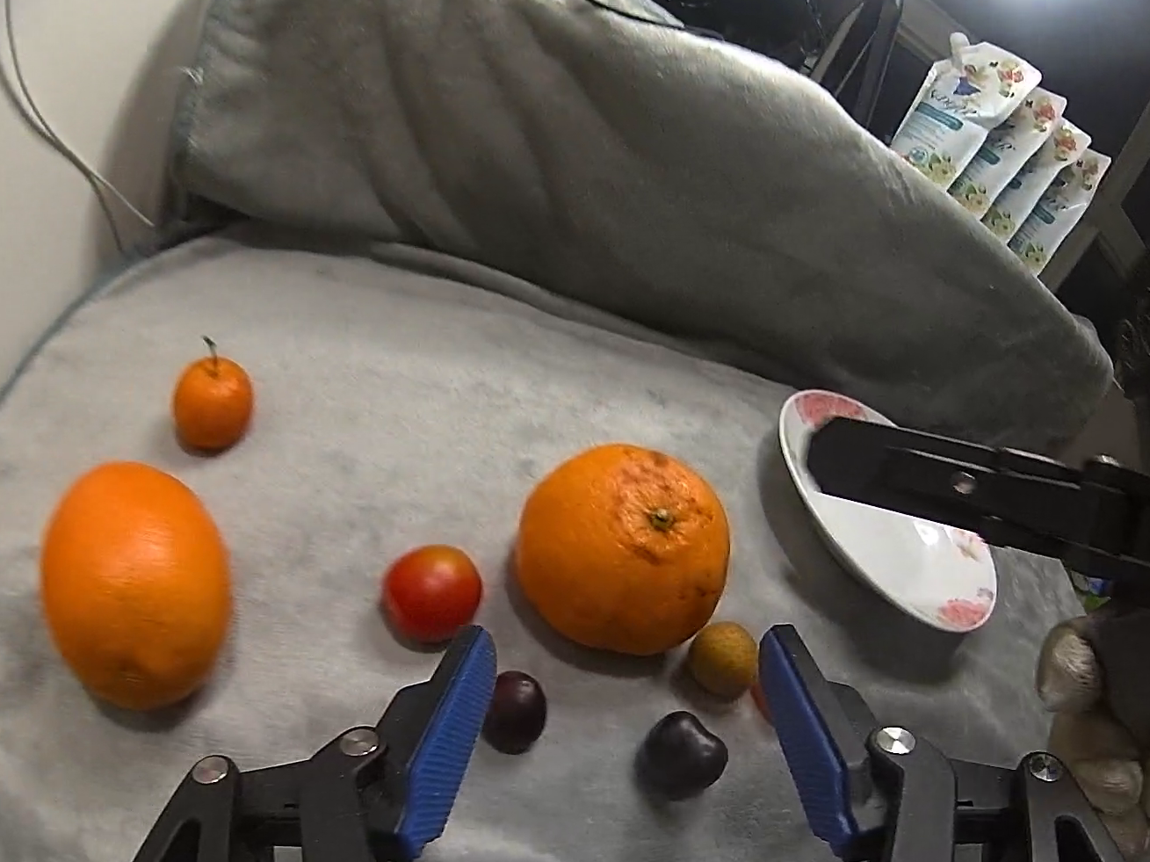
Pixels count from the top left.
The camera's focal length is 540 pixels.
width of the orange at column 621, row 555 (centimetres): 6.9
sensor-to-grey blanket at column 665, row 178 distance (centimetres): 26.9
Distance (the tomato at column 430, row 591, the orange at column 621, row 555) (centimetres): 5.9
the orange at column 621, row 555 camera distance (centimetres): 15.9
